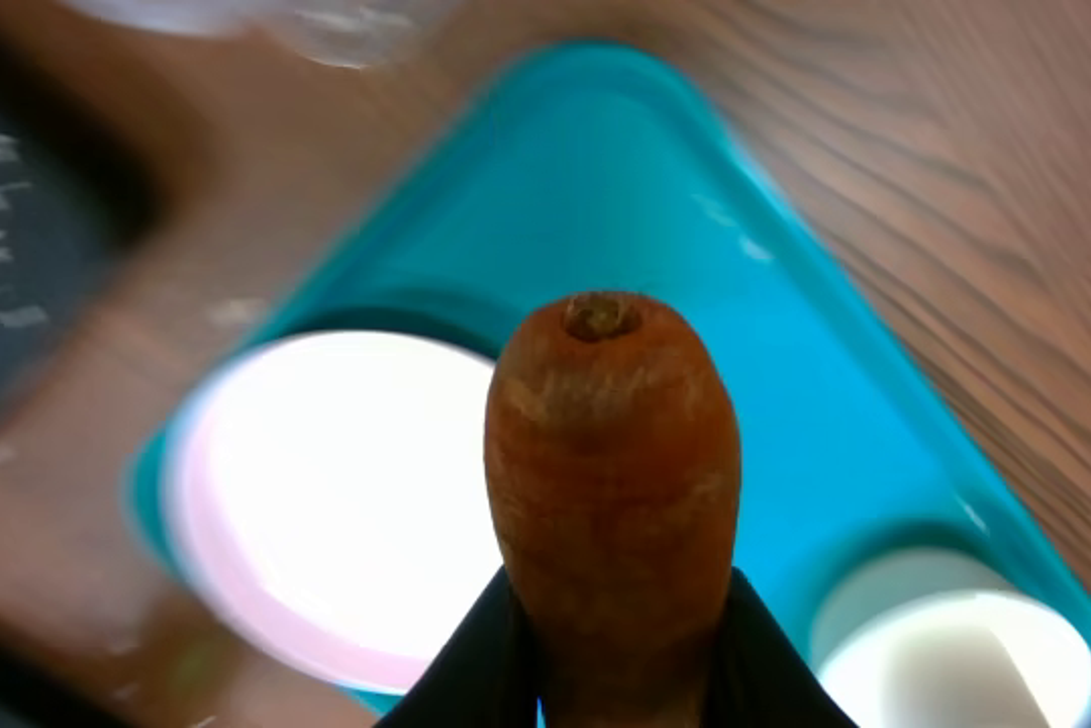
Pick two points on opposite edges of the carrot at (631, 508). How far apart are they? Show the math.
True size ≈ 2.8 cm
Opposite edges: (494, 511), (737, 507)
Size in pixels = sqrt((737 - 494)^2 + (511 - 507)^2) = 243 px
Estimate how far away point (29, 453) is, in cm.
28.9
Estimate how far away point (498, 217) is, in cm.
24.6
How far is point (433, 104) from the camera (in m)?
0.234
